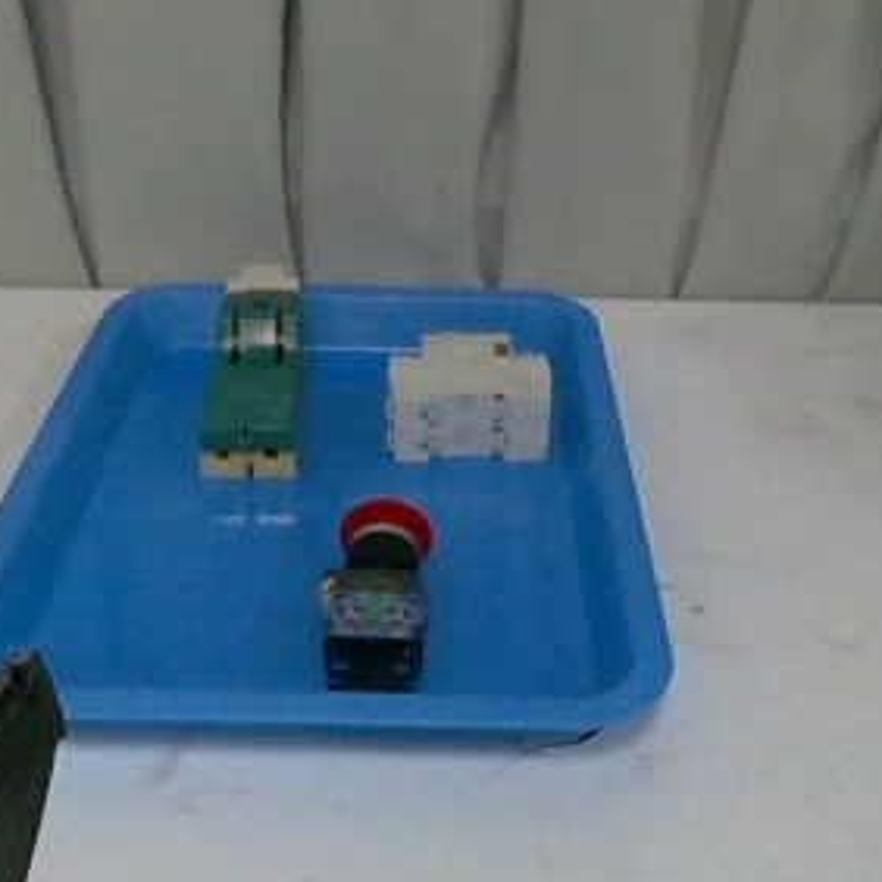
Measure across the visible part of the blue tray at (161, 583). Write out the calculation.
Actual size ≈ 26.0 cm
Edge pixels: (3, 499), (638, 520)
Size in pixels = √((638 - 3)² + (520 - 499)²) = 635 px
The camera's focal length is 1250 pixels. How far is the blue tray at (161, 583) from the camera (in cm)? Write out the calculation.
Depth = focal length · actual size / size in pixels = 1250 · 26.0 / 635 = 51.2 cm
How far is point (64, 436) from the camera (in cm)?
55.0
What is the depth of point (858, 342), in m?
0.721
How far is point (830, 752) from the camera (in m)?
0.447
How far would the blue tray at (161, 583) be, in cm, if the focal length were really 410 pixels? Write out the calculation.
Depth = focal length · actual size / size in pixels = 410 · 26.0 / 635 = 16.8 cm
